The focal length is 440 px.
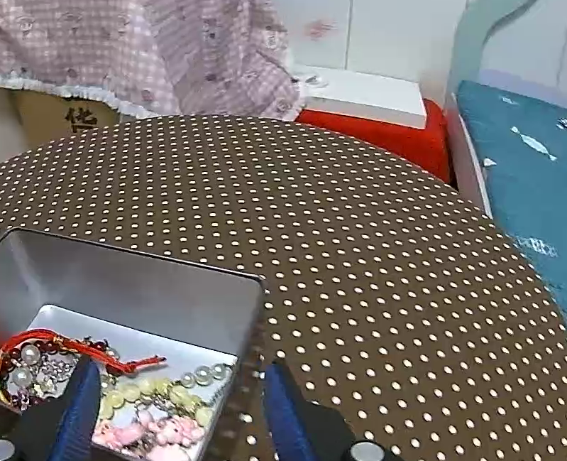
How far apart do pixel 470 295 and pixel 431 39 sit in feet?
4.443

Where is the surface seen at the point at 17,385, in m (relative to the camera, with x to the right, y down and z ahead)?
(-0.144, 0.086, 0.198)

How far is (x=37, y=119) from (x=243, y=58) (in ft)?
2.035

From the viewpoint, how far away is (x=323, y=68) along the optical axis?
1.514 meters

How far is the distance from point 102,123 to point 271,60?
0.552 meters

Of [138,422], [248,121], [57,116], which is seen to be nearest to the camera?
[138,422]

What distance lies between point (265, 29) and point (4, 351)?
1229mm

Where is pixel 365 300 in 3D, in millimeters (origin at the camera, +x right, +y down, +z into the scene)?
(53, 44, 276)

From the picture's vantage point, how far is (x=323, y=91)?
1.342 m

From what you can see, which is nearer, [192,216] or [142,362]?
[142,362]

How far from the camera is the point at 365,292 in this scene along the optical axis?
28.0cm

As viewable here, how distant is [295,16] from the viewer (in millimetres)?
1429

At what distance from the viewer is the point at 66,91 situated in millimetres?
951

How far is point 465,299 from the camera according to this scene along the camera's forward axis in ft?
0.922

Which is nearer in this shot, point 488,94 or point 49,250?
point 49,250

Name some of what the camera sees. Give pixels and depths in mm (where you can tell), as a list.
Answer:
- red cord bracelet (68, 344)
- round polka-dot table (394, 295): 281 mm
- cream bead bracelet (167, 387)
- pink checked cloth (132, 25): 799 mm
- silver metal tin (40, 266): 222 mm

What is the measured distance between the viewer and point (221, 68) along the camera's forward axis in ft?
4.046

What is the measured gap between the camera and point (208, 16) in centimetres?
110.9
